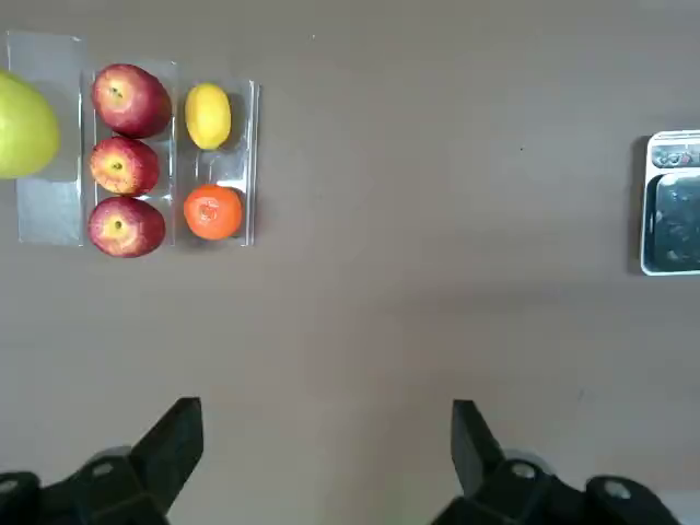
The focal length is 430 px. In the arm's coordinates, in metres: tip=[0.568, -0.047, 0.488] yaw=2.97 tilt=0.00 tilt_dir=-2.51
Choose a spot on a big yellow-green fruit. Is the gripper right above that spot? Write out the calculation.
Big yellow-green fruit: pixel (30, 137)
Going straight down, the gripper lands at: (351, 261)
Gap right in the image ≈ -0.314 m
Gap up in the image ≈ 0.150 m
Image right, in the arm's axes = (cos(yaw), sin(yaw)) = (cos(2.97), sin(2.97)) = (-0.985, 0.171)
Image up, in the arm's axes = (-sin(yaw), cos(yaw)) = (-0.171, -0.985)
Move = gap right × image right + gap up × image up = -0.314 × (-0.985, 0.171) + 0.150 × (-0.171, -0.985) = (0.284, -0.201) m
Goal = tip + move = (0.568, -0.047) + (0.284, -0.201) = (0.852, -0.248) m
Length of the move = √(0.284² + (-0.201)²) = 0.348 m
Lined up (within 0.02 m)? 0.348 ≥ 0.02, so no
